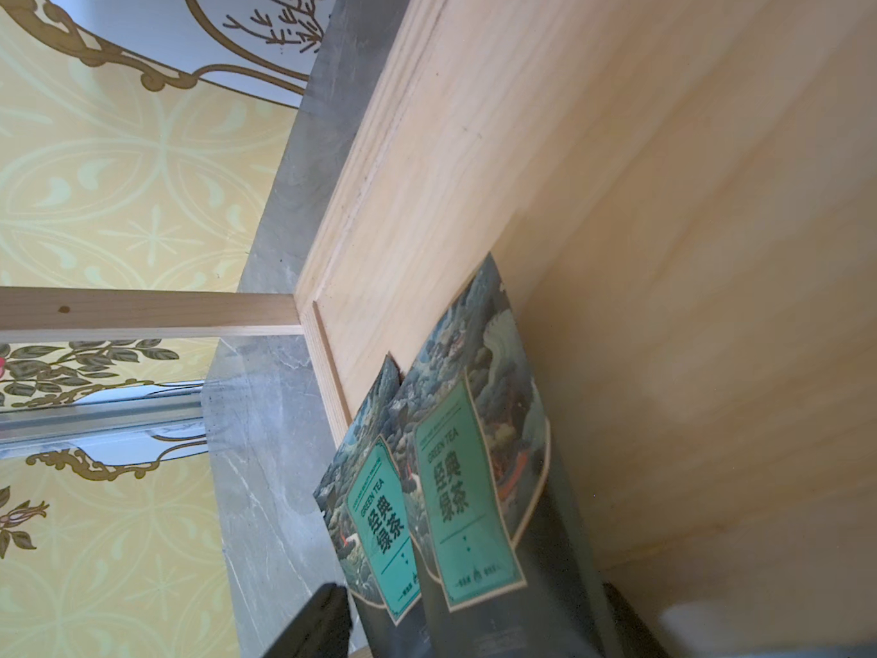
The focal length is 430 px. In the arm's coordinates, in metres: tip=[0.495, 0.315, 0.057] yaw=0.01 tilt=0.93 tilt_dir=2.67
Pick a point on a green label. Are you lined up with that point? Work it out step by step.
Green label: pixel (478, 565)
Spot straight below the gripper: (507, 583)
Offset right in the picture ≈ -0.010 m
Offset up in the picture ≈ -0.001 m
Picture right, in the arm's axes = (cos(yaw), sin(yaw)) = (cos(0.01), sin(0.01)) = (1.000, 0.010)
Picture up, in the arm's axes = (-sin(yaw), cos(yaw)) = (-0.010, 1.000)
Move = offset right × picture right + offset up × picture up = -0.010 × (1.000, 0.010) + (-0.001) × (-0.010, 1.000) = (-0.010, -0.001) m
Target = tip + move = (0.495, 0.315) + (-0.010, -0.001) = (0.485, 0.314) m
Length of the move = √((-0.010)² + (-0.001)²) = 0.010 m
Lined up (within 0.02 m)? 0.010 < 0.02, so yes
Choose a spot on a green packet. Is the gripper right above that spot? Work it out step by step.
Green packet: pixel (358, 495)
Spot straight below the gripper: (507, 583)
Offset right in the picture ≈ -0.083 m
Offset up in the picture ≈ -0.006 m (measured parallel to the ground, though from here the point appears above the landing spot)
Picture right, in the arm's axes = (cos(yaw), sin(yaw)) = (cos(0.01), sin(0.01)) = (1.000, 0.010)
Picture up, in the arm's axes = (-sin(yaw), cos(yaw)) = (-0.010, 1.000)
Move = offset right × picture right + offset up × picture up = -0.083 × (1.000, 0.010) + (-0.006) × (-0.010, 1.000) = (-0.083, -0.007) m
Target = tip + move = (0.495, 0.315) + (-0.083, -0.007) = (0.412, 0.308) m
Length of the move = √((-0.083)² + (-0.007)²) = 0.083 m
Lined up (within 0.02 m)? 0.083 ≥ 0.02, so no
